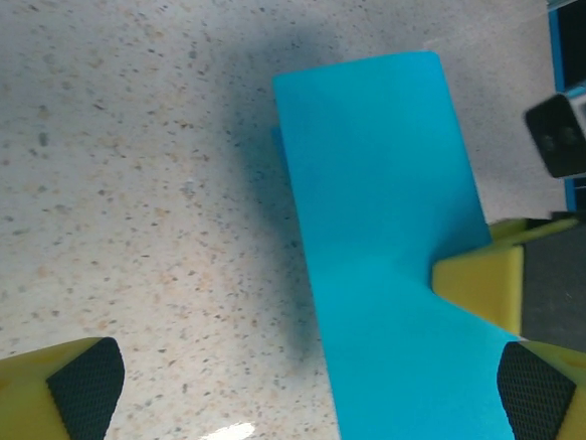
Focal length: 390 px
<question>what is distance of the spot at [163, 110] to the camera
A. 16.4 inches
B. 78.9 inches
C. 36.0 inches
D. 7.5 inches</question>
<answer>D</answer>
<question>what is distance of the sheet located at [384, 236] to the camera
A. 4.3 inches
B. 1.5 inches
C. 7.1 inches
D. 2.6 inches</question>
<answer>C</answer>
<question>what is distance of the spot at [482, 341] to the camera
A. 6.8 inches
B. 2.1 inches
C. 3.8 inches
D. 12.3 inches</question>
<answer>A</answer>
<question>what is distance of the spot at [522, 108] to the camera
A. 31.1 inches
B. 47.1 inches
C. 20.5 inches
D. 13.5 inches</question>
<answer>C</answer>
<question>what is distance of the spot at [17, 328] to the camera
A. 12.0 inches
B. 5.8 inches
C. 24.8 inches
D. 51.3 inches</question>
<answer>B</answer>
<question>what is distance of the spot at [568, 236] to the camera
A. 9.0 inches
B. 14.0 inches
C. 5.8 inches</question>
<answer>C</answer>
